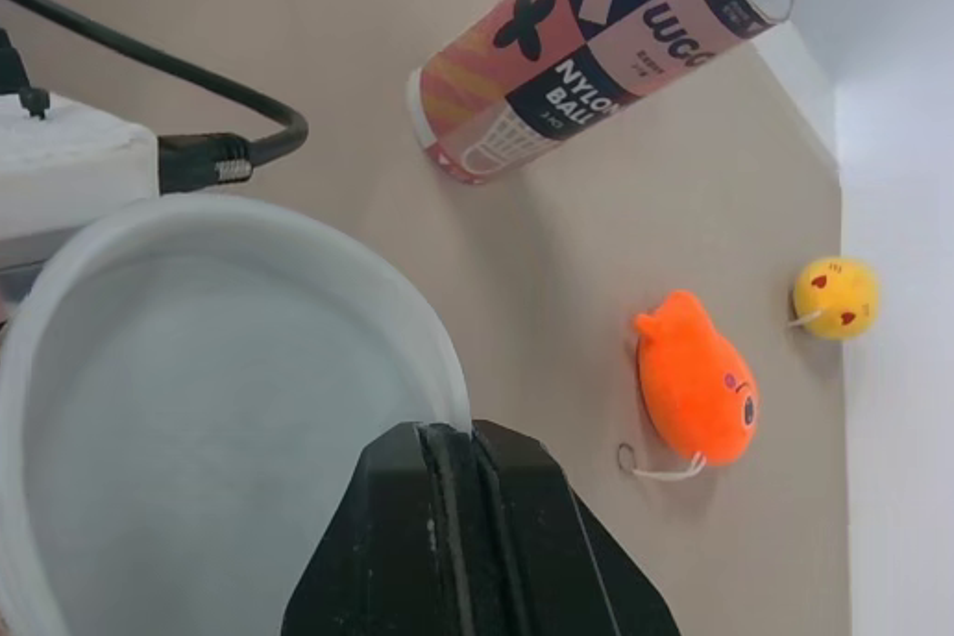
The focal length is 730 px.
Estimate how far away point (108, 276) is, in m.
0.089
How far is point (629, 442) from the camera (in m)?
0.400
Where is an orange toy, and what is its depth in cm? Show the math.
Pixel: (697, 381)
Edges: (646, 314), (741, 455)
Apparent size = sqrt((741 - 646)^2 + (455 - 314)^2) = 170 px
True size ≈ 9.2 cm
Distance from the camera = focal length * true size / apparent size = 730 * 9.2 / 170 = 39.5 cm
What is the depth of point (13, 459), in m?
0.070
